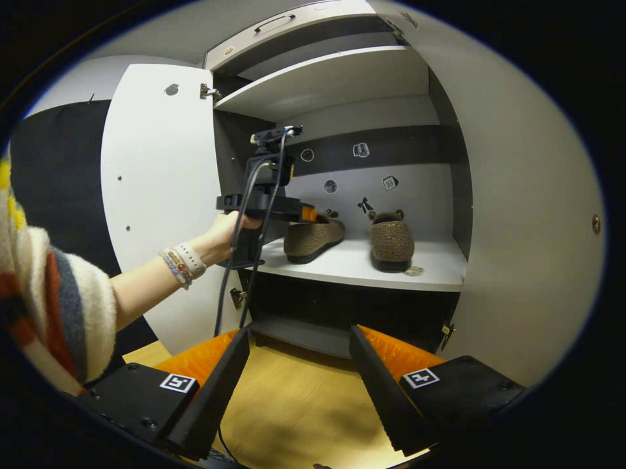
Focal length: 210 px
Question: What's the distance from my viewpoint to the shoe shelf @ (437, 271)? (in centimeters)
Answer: About 29.1 cm from the camera.

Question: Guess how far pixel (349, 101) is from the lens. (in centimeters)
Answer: It's about 47.4 cm away.

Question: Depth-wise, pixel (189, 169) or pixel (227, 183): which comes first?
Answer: I'd say pixel (189, 169).

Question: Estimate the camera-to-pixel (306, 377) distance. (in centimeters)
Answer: Close to 40.2 cm.

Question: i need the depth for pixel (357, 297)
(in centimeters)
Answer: Its depth is about 56.7 cm.

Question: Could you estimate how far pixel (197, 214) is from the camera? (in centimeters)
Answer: Roughly 37.8 cm from the viewpoint.

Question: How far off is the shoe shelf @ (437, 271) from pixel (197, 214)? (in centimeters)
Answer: approx 46.1 cm

